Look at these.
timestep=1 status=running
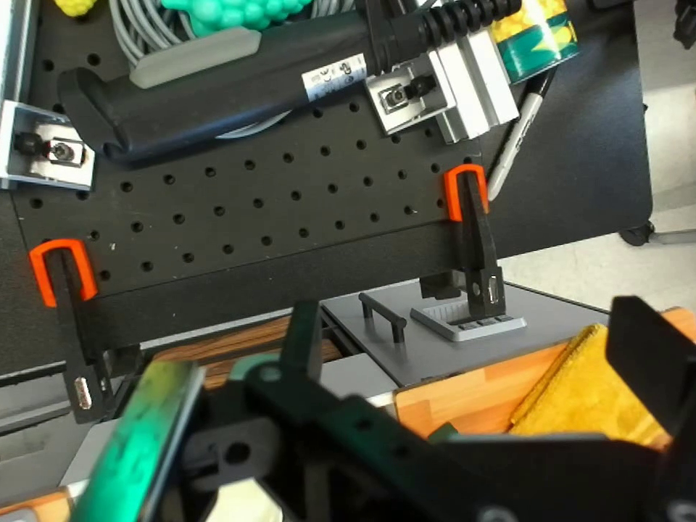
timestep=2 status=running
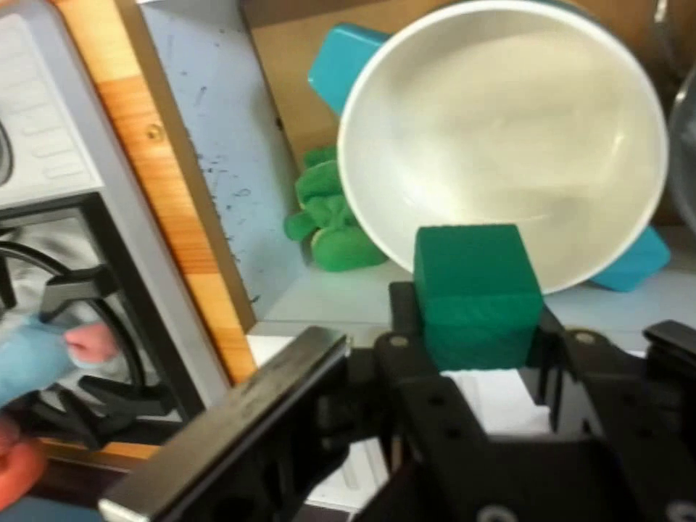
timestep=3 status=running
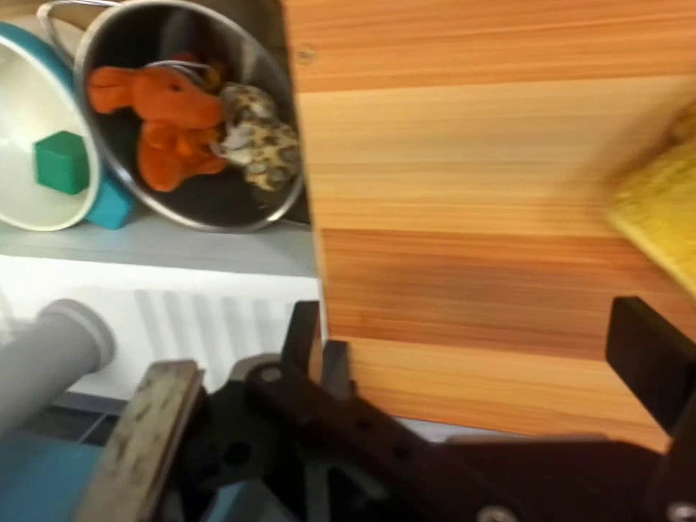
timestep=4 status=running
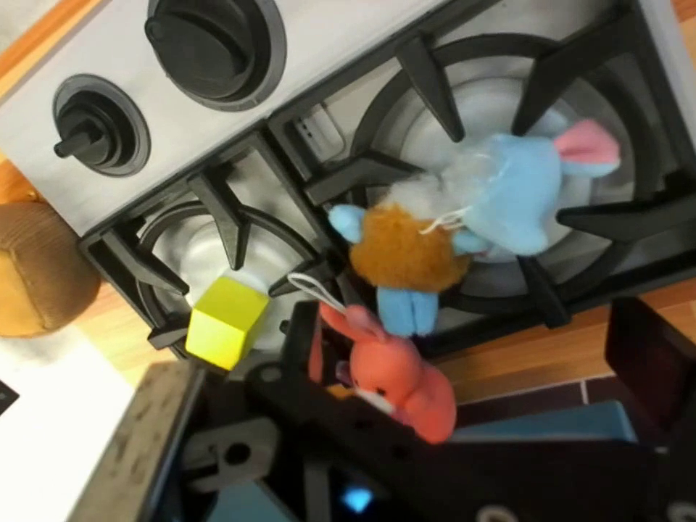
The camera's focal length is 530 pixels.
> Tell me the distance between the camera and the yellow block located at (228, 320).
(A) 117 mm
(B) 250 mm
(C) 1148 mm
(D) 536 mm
(B) 250 mm
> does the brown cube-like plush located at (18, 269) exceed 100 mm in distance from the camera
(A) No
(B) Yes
(B) Yes
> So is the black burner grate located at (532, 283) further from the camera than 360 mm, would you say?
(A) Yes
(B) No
(B) No
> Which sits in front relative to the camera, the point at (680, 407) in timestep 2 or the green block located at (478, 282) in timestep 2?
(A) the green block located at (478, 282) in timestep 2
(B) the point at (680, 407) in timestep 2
(B) the point at (680, 407) in timestep 2
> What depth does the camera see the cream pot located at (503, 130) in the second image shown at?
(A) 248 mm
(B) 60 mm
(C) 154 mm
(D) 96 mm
(A) 248 mm
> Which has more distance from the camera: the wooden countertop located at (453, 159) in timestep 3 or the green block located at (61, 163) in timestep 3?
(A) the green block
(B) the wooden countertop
(A) the green block
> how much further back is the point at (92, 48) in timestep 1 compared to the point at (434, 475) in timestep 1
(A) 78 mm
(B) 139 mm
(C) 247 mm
(C) 247 mm
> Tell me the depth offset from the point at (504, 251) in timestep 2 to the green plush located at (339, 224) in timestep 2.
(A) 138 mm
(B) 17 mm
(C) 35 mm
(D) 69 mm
(A) 138 mm
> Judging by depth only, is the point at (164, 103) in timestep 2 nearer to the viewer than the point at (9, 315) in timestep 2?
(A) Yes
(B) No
(A) Yes
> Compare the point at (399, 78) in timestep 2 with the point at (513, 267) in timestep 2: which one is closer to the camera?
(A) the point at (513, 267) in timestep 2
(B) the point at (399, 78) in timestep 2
(A) the point at (513, 267) in timestep 2
